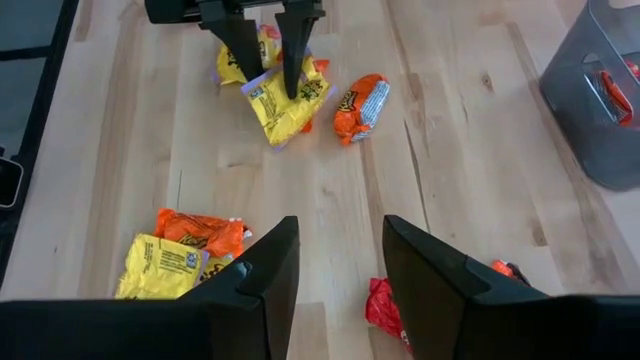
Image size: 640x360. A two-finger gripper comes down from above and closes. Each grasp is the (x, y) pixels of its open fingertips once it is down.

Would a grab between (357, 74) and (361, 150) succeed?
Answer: Yes

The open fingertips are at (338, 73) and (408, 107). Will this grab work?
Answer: Yes

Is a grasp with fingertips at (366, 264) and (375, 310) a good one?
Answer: No

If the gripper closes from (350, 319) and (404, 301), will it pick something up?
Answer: Yes

